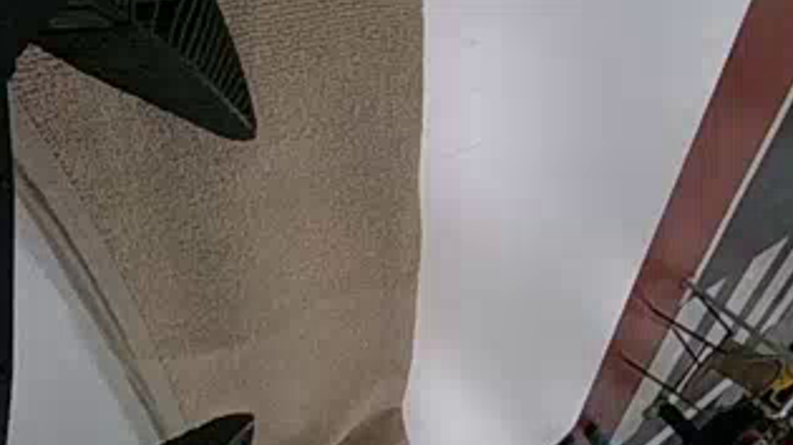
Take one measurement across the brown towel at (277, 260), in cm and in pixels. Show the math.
Physical size: about 17.9 cm
Edges: (64, 260), (416, 260)
Size in pixels = 416 - 64 = 352 px
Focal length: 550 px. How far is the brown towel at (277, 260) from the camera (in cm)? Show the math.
Depth = focal length * physical size / size in pixels = 550 * 17.9 / 352 = 28.0 cm
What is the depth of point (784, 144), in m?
3.112
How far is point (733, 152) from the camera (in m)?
2.756
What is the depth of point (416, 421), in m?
0.521
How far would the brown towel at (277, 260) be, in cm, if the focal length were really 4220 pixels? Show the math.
Depth = focal length * physical size / size in pixels = 4220 * 17.9 / 352 = 214.6 cm
